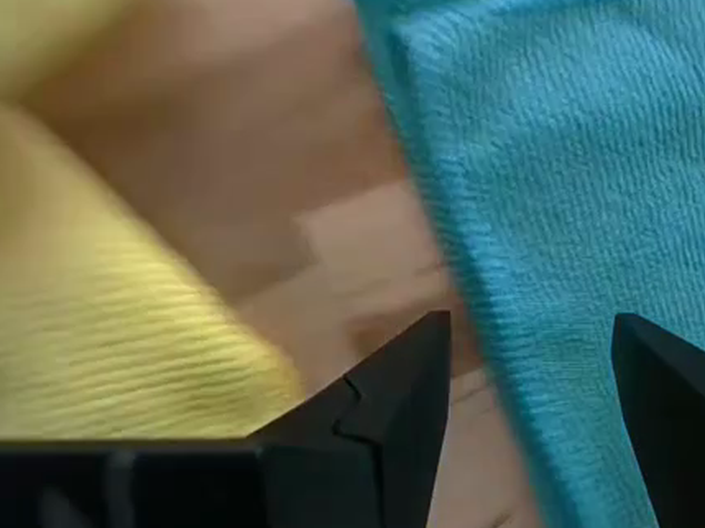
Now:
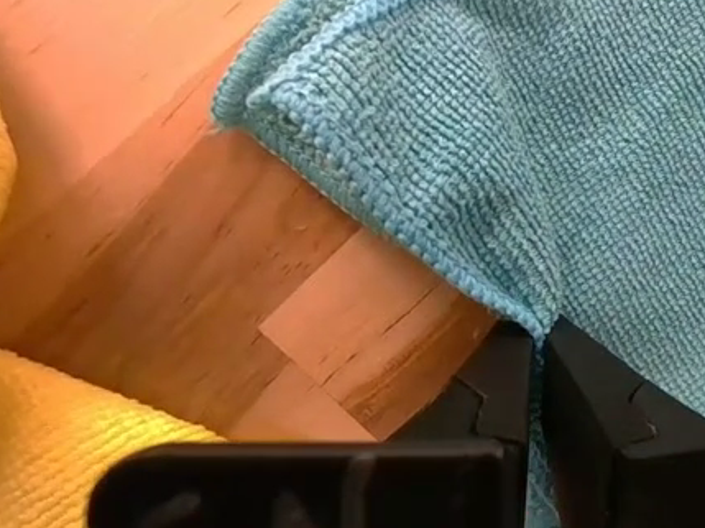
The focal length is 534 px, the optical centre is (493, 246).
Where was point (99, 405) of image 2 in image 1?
[130, 227]
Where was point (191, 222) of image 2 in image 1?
[282, 91]
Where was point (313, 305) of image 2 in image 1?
[363, 218]
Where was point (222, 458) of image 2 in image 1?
on the gripper
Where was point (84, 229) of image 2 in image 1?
[175, 51]
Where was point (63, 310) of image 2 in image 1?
[119, 120]
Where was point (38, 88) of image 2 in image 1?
out of view
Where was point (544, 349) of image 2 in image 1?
on the gripper
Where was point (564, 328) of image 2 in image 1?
on the gripper
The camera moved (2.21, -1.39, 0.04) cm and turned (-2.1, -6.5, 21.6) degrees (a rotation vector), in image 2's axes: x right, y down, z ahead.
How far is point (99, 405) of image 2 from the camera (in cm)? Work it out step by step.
Match in image 1: (130, 227)
Lens distortion: small
Without the rotation = (130, 227) rotated by (2.1, 6.5, -21.6) degrees = (225, 325)
Disparity in x = 225 - 99 = 126 px
Pixels from centre = 225 - 493 = -268 px
Depth = (focal length * move right - pixels from centre * move ahead) / disparity = (534 * 2.21 - (-268) * 0.04) / 126 = (1180.14 - (-10.72)) / 126 = 1190.86 / 126 = 9.5 cm
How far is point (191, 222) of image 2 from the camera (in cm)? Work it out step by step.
Match in image 1: (282, 91)
Lens distortion: small
Without the rotation = (282, 91) rotated by (2.1, 6.5, -21.6) degrees = (303, 152)
Disparity in x = 303 - 191 = 112 px
Pixels from centre = 303 - 493 = -190 px
Depth = (focal length * move right - pixels from centre * move ahead) / disparity = (534 * 2.21 - (-190) * 0.04) / 112 = (1180.14 - (-7.6)) / 112 = 1187.74 / 112 = 10.6 cm
